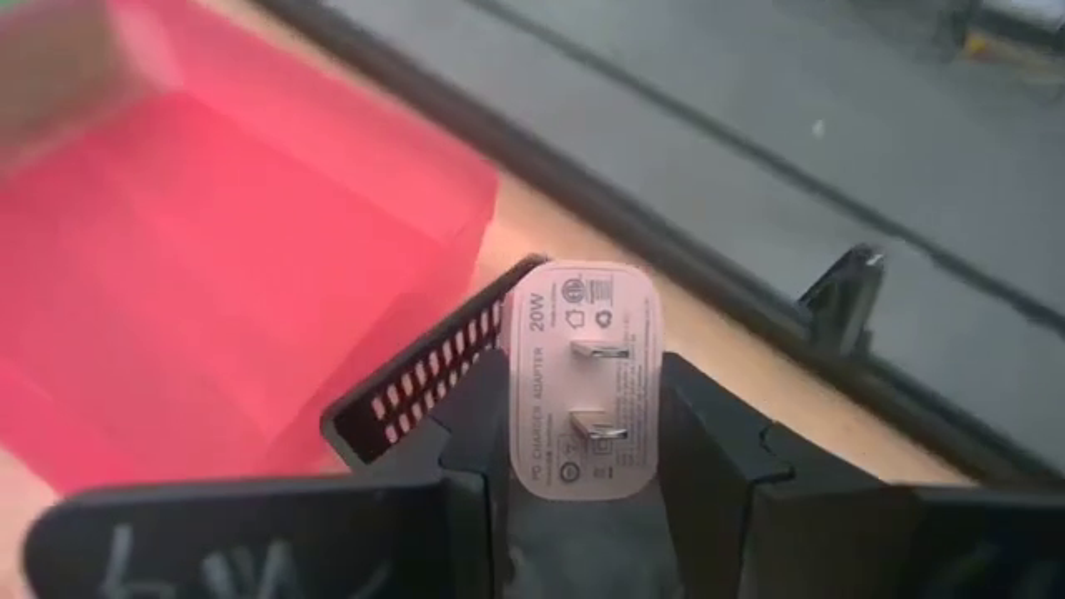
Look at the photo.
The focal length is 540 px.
How wide is the pinkish-white wall-plug charger seen at (583,400), for grasping purposes, in millimeters? Digits only.
27
what depth is the pinkish-white wall-plug charger seen at (583,400) at
[millimeters] Digits only.
96
How long is it, the pinkish-white wall-plug charger seen at (583,400), in millimeters? Digits only.
43
